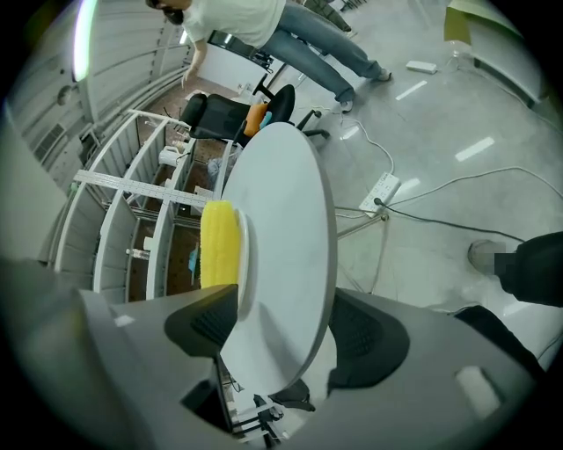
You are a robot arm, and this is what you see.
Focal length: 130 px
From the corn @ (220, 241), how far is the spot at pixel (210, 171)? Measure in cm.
About 148.6 cm.
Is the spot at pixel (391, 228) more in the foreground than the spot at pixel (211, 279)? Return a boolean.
False
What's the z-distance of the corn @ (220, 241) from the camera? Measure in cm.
About 13.8 cm.
